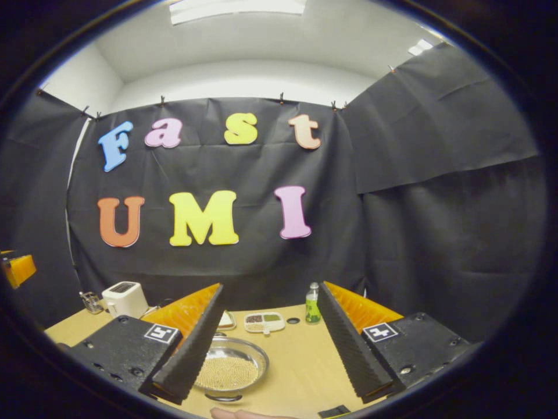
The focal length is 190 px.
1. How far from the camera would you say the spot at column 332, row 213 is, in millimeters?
About 1029 millimeters.
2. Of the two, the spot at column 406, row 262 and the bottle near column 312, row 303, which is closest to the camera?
The bottle near column 312, row 303.
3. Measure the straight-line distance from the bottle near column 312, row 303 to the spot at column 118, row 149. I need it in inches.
About 52.7 inches.
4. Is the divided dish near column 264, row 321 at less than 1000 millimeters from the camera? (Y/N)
Y.
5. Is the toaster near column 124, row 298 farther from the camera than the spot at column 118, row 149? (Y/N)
N.
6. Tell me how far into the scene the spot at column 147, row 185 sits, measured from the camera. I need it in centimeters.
About 82.3 centimeters.
